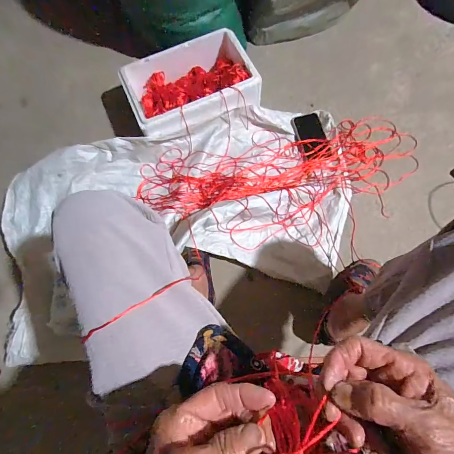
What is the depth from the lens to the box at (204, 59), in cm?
85.2
